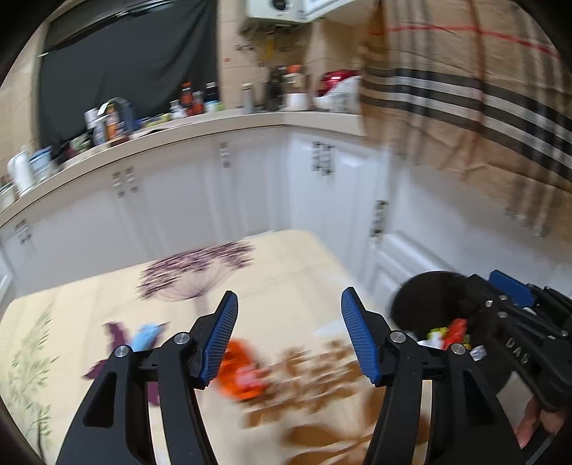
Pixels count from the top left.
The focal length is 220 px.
Q1. If you measured from the camera, how much farther would the small blue scrap seen at (144, 336) be than the orange wrapper seen at (243, 375)? Give it in cm.
A1. 4.4 cm

Q2. I'd like the distance from the camera to the table seen at (286, 257). Give it in cm.
A2. 29.9 cm

Q3. Camera distance of pixel (325, 268)? Give it in cm.
A3. 27.7 cm

Q4. Is distance camera to pixel (426, 317) smaller than 20 cm?
A4. no

